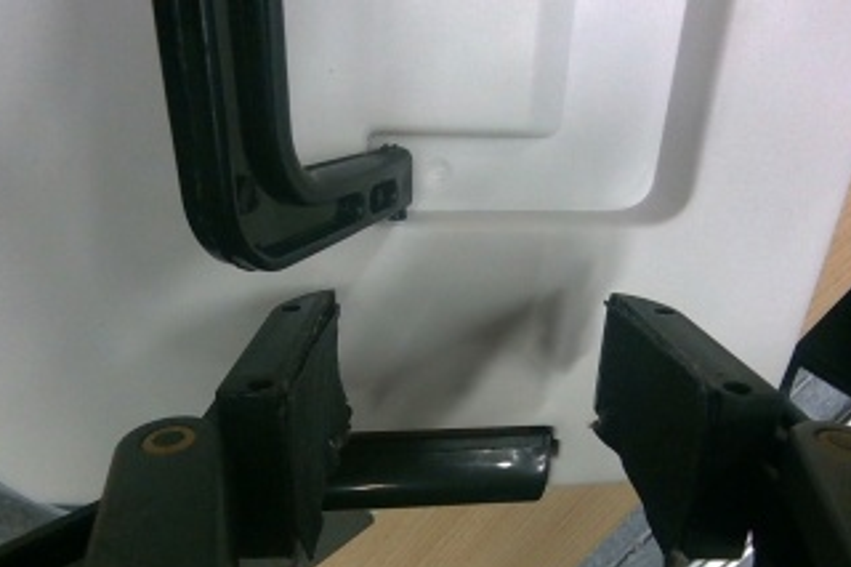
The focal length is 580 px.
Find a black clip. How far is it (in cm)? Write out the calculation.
Position in the image: (440, 467)
Edge pixels: (439, 429), (442, 503)
Apparent span = √((442 - 439)² + (503 - 429)²) = 74 px
True span ≈ 1.7 cm
Distance from the camera = focal length × true span / apparent span = 580 × 1.7 / 74 = 13.3 cm
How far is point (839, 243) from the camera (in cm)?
14.2
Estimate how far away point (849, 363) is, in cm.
32.8
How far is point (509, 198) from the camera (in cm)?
10.5
